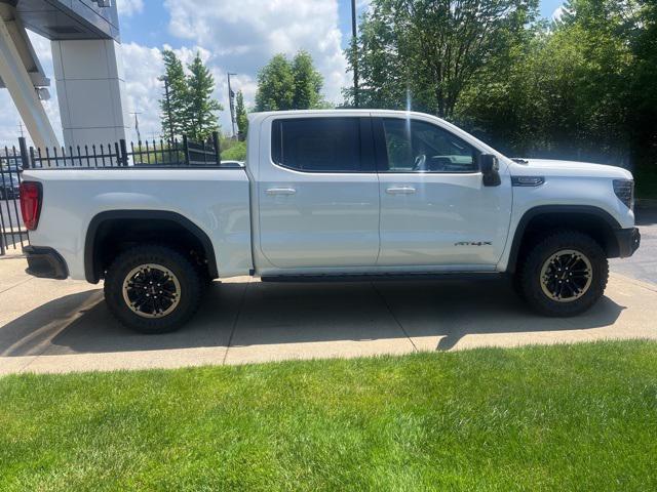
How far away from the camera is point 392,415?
3.17m

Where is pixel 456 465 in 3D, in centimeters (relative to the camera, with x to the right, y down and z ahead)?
(67, 115, 268)

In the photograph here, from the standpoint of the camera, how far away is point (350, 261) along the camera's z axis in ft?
16.3

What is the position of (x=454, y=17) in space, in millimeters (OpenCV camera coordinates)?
(3874, -7037, 15773)

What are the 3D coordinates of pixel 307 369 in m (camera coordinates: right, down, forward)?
(-0.16, 0.94, 3.89)

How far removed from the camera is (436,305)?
18.7 ft

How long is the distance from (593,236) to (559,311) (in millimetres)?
899

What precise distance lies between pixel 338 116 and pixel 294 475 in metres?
3.42

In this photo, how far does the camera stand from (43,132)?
18.0 m

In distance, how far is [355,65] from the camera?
17.8 meters

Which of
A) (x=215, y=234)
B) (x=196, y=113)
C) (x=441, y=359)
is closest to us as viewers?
(x=441, y=359)

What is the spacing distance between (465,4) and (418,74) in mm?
2469

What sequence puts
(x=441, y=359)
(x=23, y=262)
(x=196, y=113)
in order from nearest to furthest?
(x=441, y=359) < (x=23, y=262) < (x=196, y=113)

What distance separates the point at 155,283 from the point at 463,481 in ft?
11.1

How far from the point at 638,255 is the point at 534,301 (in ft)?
12.8

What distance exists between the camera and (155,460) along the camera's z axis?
2.75 m

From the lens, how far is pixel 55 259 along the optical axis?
4.70 meters

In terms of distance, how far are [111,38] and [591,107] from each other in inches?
575

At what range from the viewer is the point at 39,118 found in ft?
58.5

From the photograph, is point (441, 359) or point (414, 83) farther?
point (414, 83)

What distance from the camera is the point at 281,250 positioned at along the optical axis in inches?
190

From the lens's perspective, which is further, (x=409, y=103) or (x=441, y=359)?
(x=409, y=103)
